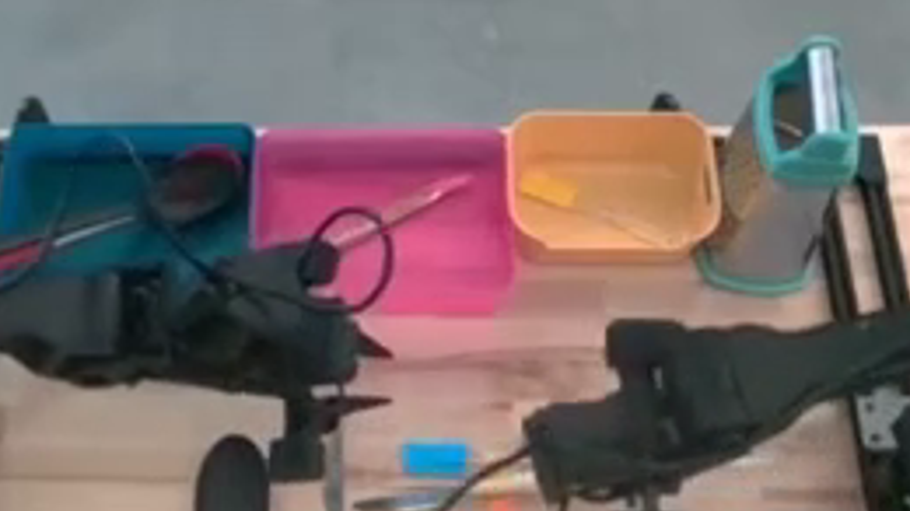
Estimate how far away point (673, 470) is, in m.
0.69
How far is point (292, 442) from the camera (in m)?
0.82
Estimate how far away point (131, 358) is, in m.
0.74
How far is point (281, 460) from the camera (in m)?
0.83
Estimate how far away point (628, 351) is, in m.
0.85
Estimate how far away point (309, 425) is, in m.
0.83
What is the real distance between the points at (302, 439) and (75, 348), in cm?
18.4
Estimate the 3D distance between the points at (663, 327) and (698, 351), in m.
0.18
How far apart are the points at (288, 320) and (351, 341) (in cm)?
4.9
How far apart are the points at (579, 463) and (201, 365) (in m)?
0.27
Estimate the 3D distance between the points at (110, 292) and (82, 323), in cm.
3.1
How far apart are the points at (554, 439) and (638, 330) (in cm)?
17.8
